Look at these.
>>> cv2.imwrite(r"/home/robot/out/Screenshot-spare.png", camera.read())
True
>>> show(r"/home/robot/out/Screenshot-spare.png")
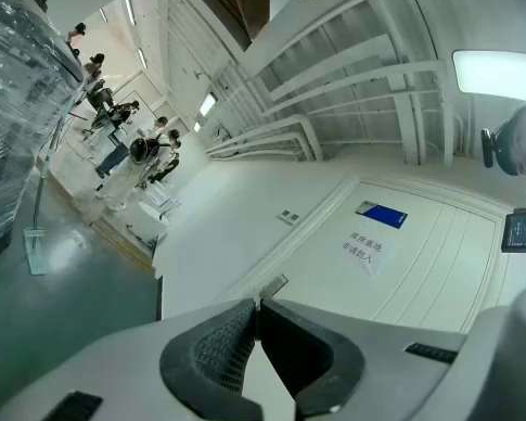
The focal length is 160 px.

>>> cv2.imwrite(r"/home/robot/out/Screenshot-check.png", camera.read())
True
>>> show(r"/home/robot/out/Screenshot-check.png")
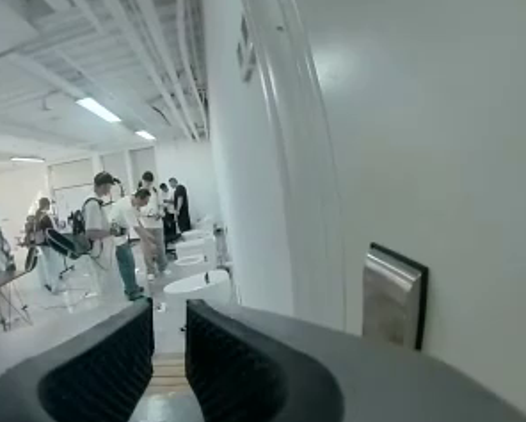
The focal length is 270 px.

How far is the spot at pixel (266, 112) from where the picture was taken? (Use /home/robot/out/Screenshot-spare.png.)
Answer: 184 centimetres
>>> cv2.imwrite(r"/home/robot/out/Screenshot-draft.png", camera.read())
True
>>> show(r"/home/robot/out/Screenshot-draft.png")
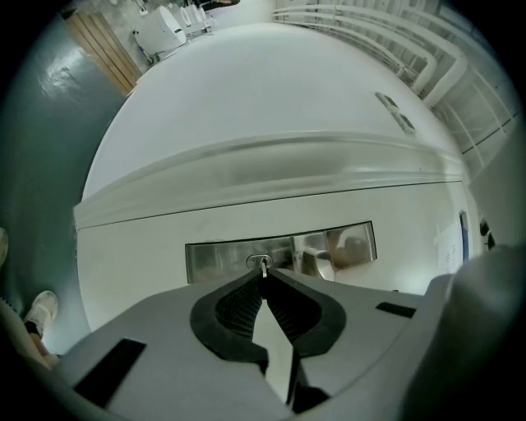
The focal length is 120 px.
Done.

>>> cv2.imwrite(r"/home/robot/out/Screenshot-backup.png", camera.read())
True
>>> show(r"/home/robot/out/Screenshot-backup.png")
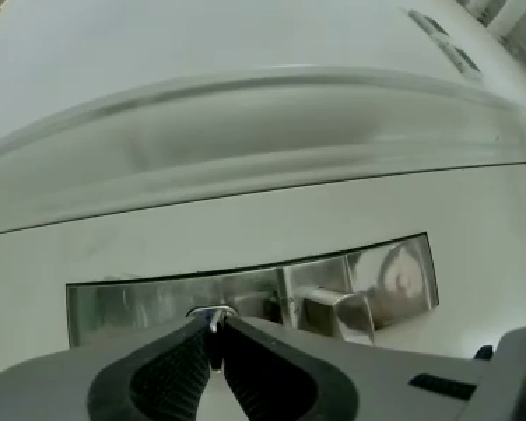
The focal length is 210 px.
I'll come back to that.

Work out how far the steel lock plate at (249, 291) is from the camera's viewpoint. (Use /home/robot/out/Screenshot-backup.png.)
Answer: 15 centimetres
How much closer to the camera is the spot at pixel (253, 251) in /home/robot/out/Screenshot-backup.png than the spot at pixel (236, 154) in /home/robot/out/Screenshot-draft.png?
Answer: 4 centimetres
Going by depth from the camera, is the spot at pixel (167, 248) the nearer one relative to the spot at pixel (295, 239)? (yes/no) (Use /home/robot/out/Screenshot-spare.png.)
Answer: no
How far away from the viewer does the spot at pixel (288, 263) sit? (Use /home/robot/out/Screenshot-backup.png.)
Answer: 16 centimetres
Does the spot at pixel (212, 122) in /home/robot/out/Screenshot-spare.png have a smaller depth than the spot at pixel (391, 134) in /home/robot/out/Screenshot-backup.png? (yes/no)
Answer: no
